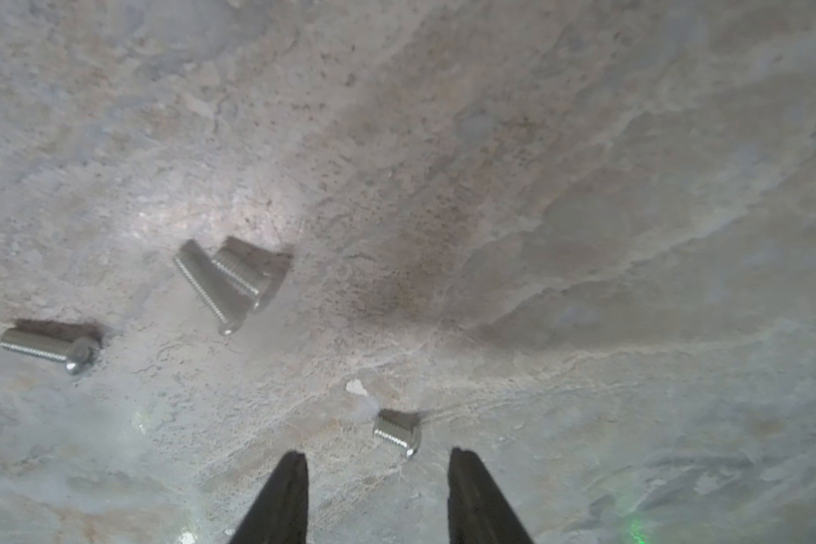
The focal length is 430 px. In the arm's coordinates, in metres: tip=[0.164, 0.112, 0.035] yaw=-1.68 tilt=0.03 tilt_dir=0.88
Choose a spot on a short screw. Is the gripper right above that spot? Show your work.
Short screw: at (397, 431)
Where the gripper would land: (384, 372)
Error right in the picture ~ 0.004 m
Error up in the picture ~ -0.018 m
Picture right, in the arm's axes = (cos(yaw), sin(yaw)) = (cos(-1.68), sin(-1.68)) = (-0.109, -0.994)
Picture up, in the arm's axes = (-sin(yaw), cos(yaw)) = (0.994, -0.109)
Move = error right * picture right + error up * picture up = 0.004 * (-0.109, -0.994) + (-0.018) * (0.994, -0.109) = (-0.018, -0.002) m
Goal = tip + move = (0.164, 0.112) + (-0.018, -0.002) = (0.146, 0.110) m
Distance to move = sqrt((-0.018)**2 + (-0.002)**2) = 0.018 m
Lined up (within 0.02 m)? 0.018 < 0.02, so yes
